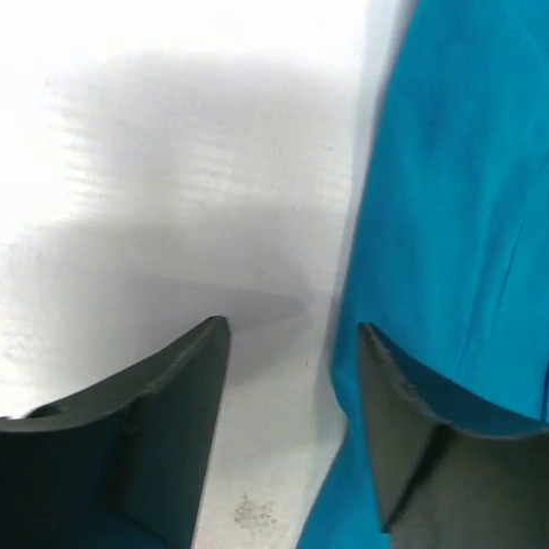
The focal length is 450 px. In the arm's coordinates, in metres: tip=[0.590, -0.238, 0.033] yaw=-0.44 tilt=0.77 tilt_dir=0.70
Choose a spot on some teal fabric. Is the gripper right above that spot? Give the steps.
Teal fabric: at (511, 262)
Spot straight below the gripper: (279, 322)
Gap right in the image ≈ 0.100 m
Gap up in the image ≈ 0.016 m
Image right, in the arm's axes = (cos(yaw), sin(yaw)) = (cos(-0.44), sin(-0.44)) = (0.905, -0.426)
Image up, in the arm's axes = (-sin(yaw), cos(yaw)) = (0.426, 0.905)
Move = gap right × image right + gap up × image up = 0.100 × (0.905, -0.426) + 0.016 × (0.426, 0.905) = (0.097, -0.028) m
Goal = tip + move = (0.590, -0.238) + (0.097, -0.028) = (0.687, -0.266) m
Length of the move = √(0.097² + (-0.028)²) = 0.101 m
Lined up (within 0.02 m)? 0.101 ≥ 0.02, so no
